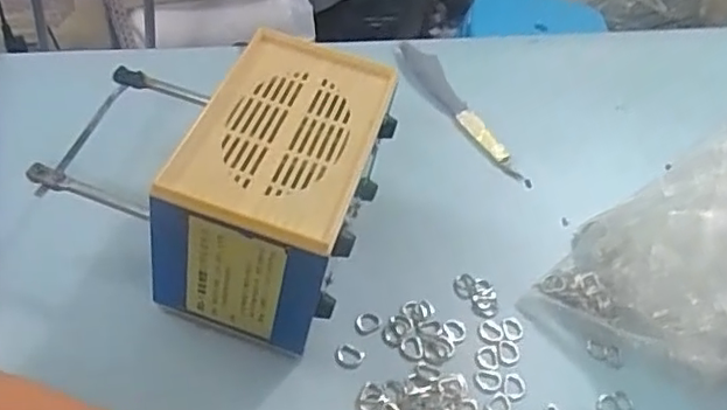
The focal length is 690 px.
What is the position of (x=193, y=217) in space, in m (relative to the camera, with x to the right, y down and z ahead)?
(-0.097, 0.007, 0.387)

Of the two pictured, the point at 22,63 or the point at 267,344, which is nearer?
the point at 267,344

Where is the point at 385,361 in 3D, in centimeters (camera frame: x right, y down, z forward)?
(1.5, 10.8, 48.1)

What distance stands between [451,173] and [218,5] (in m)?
0.997

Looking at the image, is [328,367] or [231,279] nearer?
[231,279]

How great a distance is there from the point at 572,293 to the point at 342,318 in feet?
0.598

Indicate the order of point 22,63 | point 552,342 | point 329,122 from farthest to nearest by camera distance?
point 22,63 > point 552,342 > point 329,122

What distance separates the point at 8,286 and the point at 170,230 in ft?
0.448

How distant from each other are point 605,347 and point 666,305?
0.054 metres

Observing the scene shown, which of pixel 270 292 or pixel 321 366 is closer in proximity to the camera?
pixel 270 292

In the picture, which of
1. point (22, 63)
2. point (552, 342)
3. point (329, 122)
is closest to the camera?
point (329, 122)

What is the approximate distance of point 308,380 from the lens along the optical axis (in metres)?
0.461

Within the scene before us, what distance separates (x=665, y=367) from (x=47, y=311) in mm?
432

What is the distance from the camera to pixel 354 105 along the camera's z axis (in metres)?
0.469

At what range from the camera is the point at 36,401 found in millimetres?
340

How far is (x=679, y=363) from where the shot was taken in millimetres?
495

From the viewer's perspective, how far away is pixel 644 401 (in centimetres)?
50.1

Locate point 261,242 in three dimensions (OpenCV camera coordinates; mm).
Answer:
(-58, 21, 389)

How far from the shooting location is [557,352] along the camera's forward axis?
1.707ft

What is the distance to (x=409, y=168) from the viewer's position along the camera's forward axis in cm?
59.8

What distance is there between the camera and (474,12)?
146.6cm

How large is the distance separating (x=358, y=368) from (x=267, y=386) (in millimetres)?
63

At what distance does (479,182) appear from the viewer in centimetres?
62.3
